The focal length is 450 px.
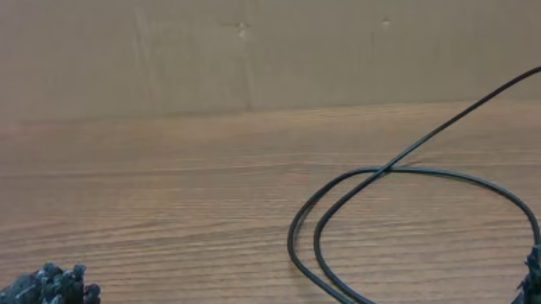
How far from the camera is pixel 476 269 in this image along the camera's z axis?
13.03 inches

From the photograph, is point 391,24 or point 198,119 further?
point 198,119

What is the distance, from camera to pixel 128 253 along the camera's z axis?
414mm

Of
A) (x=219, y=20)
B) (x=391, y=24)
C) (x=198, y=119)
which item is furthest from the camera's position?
(x=198, y=119)

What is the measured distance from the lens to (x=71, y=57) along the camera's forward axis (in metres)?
0.68

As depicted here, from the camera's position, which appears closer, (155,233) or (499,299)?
(499,299)

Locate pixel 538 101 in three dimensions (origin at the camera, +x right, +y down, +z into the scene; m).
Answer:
(0.347, -0.065, 0.554)

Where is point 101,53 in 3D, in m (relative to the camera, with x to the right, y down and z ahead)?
(-0.243, -0.143, 0.664)

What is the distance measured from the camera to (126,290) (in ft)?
1.22

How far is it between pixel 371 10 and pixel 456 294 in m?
0.37

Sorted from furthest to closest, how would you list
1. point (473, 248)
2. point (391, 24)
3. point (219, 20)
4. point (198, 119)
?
point (198, 119), point (219, 20), point (391, 24), point (473, 248)

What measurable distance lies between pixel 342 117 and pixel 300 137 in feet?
0.23

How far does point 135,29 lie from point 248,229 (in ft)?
1.20

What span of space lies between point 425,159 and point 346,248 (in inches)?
6.33

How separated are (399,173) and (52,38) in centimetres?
52.8

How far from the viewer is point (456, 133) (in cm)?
51.3

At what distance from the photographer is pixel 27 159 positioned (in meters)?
0.62

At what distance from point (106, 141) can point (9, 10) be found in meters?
0.24

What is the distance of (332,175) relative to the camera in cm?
47.6

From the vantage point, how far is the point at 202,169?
0.53 m

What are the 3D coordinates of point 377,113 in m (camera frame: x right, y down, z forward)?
(0.141, -0.051, 0.588)

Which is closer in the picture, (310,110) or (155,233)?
(155,233)

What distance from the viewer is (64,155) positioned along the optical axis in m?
0.61
